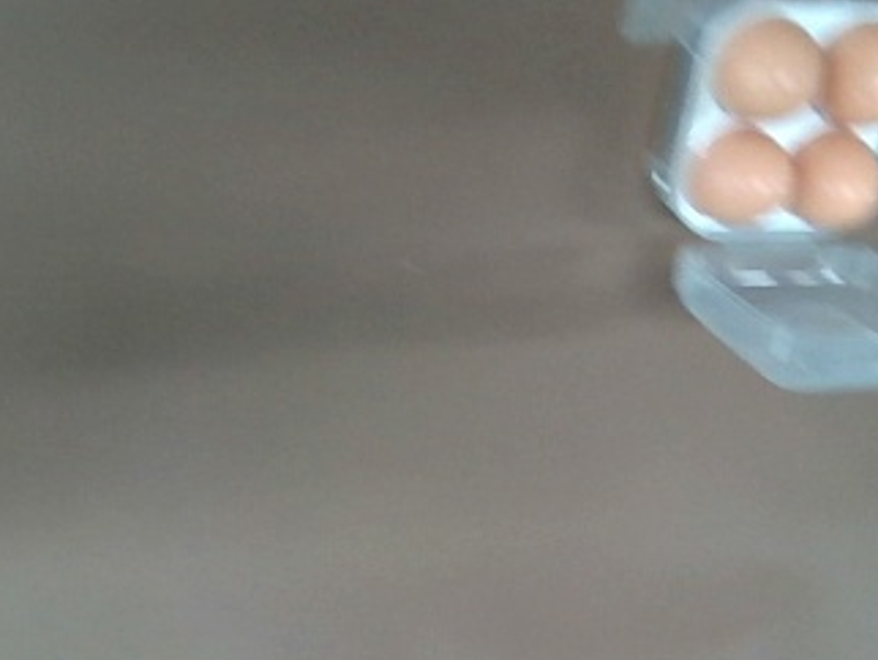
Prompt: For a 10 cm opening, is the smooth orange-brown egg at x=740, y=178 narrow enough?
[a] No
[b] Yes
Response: b

